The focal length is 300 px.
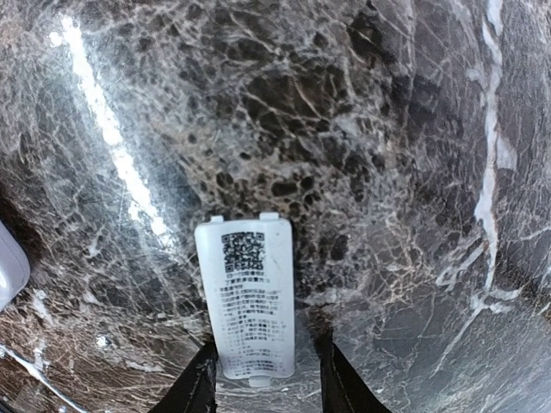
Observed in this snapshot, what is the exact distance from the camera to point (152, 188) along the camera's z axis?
0.224 ft

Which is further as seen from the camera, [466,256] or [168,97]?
[466,256]

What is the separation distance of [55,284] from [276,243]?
3.07 inches

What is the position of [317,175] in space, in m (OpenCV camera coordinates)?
(0.012, -0.007, 0.068)

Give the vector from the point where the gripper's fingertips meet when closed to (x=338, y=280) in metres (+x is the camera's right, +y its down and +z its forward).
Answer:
(0.020, -0.031, -0.013)

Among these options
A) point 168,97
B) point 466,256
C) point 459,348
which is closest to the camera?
point 168,97

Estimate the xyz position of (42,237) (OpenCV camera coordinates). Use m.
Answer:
(-0.070, 0.009, 0.073)

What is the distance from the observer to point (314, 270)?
0.260 feet

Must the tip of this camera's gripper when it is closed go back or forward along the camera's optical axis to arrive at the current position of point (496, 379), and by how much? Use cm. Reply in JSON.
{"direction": "forward", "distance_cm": 2.9}

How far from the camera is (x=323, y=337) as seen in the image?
0.09m

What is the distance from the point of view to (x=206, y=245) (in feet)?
0.24

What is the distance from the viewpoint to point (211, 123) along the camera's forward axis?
0.204 feet

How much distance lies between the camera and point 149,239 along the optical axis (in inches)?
2.92

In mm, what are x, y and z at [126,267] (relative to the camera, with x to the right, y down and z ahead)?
(-41, 17, 78)

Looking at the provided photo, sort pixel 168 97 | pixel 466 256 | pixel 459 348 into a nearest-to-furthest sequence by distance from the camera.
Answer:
1. pixel 168 97
2. pixel 466 256
3. pixel 459 348

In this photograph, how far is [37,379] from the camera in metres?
0.11

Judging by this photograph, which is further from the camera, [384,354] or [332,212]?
[384,354]

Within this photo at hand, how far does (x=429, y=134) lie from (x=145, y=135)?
0.223 ft

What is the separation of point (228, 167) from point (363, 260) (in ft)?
0.15

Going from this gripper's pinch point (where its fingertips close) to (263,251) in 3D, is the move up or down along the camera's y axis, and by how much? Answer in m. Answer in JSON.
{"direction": "up", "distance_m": 0.041}

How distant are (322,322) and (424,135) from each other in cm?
6.3

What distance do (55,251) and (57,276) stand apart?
0.036 feet

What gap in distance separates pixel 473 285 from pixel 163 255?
103mm

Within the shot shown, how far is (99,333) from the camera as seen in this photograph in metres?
0.09

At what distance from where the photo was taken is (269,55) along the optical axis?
5.7 cm

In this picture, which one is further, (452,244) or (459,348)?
(459,348)

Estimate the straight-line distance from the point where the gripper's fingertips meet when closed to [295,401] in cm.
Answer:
3.9
